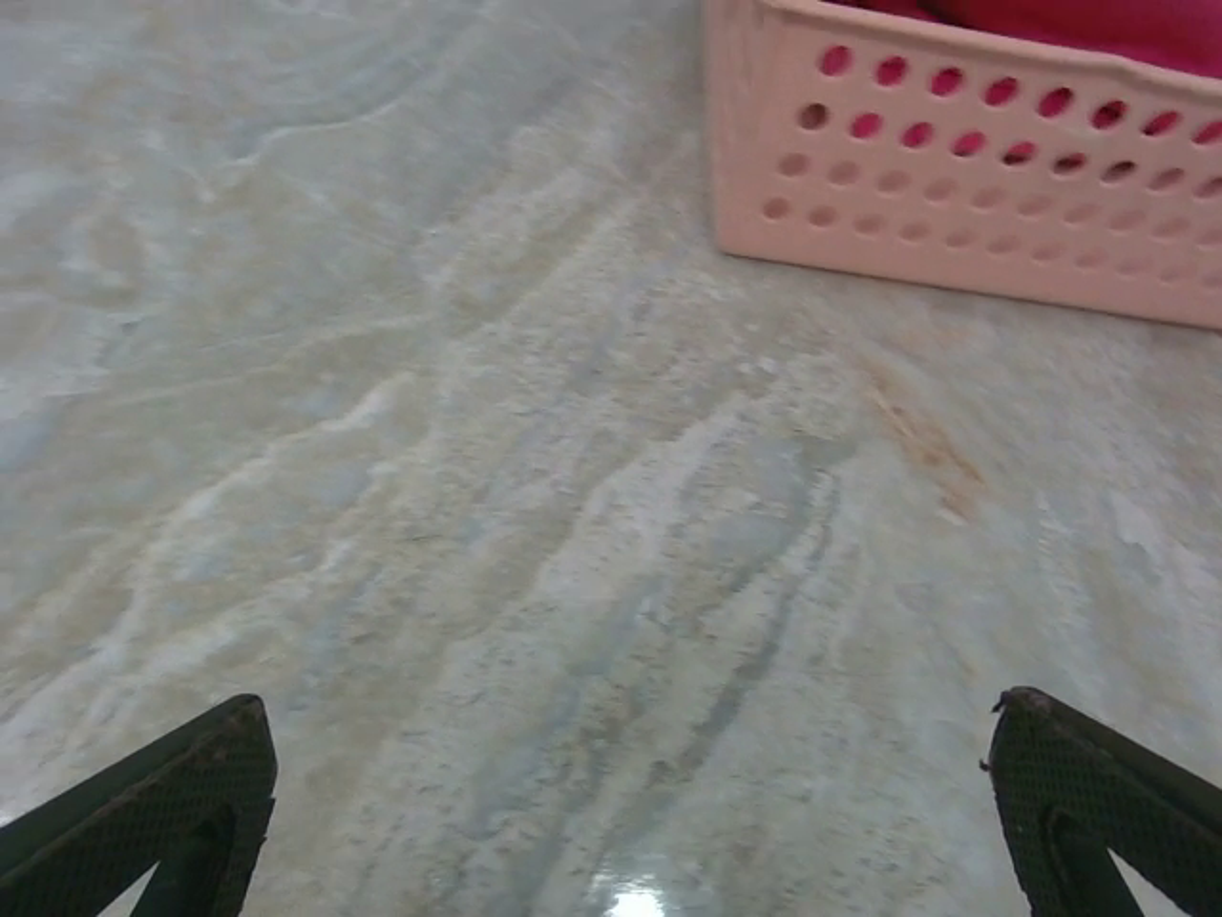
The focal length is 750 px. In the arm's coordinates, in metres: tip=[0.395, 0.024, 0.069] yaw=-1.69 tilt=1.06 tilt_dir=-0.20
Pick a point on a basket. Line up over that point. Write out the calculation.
Basket: at (892, 148)
Where the gripper would land: (585, 818)
Offset right in the image ≈ 0.077 m
Offset up in the image ≈ 0.165 m
Image right, in the arm's axes = (cos(yaw), sin(yaw)) = (cos(-1.69), sin(-1.69)) = (-0.119, -0.993)
Image up, in the arm's axes = (-sin(yaw), cos(yaw)) = (0.993, -0.119)
Move = offset right · image right + offset up · image up = 0.077 · (-0.119, -0.993) + 0.165 · (0.993, -0.119) = (0.155, -0.096) m
New position = tip + move = (0.395, 0.024) + (0.155, -0.096) = (0.550, -0.072) m
Length of the move = √(0.155² + (-0.096)²) = 0.182 m
Lined up to begin with (within 0.02 m)? 0.182 ≥ 0.02, so no
